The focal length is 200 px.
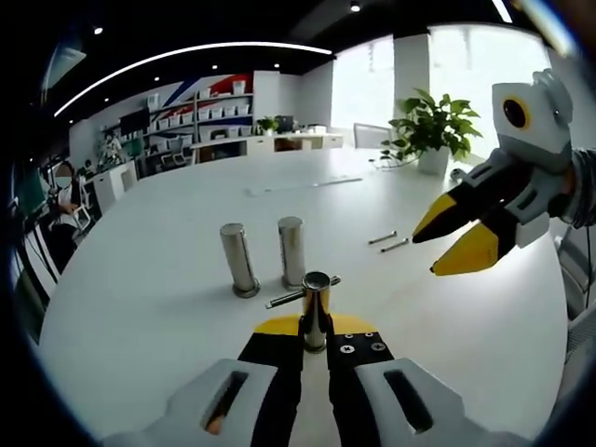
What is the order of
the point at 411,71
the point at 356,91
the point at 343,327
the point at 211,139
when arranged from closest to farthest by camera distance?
the point at 343,327, the point at 411,71, the point at 356,91, the point at 211,139

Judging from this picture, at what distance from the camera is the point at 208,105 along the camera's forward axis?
12.310ft

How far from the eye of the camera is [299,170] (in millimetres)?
572

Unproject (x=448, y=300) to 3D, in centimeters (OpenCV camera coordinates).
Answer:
(13.6, 7.2, 15.1)

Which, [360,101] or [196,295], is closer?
[196,295]

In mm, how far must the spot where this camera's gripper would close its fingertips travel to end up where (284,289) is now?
65

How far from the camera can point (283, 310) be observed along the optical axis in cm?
15.3

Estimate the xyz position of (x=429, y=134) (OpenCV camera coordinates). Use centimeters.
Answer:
(44.4, -34.8, 58.1)

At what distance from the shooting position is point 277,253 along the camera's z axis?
0.220m

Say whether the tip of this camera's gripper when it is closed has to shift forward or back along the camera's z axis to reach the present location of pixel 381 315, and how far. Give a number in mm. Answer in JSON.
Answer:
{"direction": "forward", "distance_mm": 31}

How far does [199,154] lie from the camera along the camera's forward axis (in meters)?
3.856

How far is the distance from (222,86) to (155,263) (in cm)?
564.4

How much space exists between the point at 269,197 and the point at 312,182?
5.22 inches

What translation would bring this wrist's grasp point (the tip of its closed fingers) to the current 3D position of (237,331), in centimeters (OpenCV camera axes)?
(-6.1, 2.2, 1.4)

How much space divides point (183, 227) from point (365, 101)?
378.2cm

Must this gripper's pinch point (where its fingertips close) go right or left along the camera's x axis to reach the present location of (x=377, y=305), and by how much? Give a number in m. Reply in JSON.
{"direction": "right", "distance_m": 0.055}

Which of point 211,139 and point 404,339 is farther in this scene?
point 211,139

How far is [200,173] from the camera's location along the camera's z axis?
597 millimetres

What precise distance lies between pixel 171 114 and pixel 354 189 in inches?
218.30

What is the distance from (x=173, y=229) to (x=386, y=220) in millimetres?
342

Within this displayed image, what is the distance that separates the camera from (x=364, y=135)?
4.939ft

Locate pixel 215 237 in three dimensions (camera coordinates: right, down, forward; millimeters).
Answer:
(-130, 13, 247)

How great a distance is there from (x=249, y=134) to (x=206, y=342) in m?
5.087

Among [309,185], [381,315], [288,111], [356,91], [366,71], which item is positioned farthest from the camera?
[288,111]

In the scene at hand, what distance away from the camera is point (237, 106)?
4071 mm

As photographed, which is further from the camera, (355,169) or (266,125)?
(266,125)

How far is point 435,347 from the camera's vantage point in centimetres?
11.0
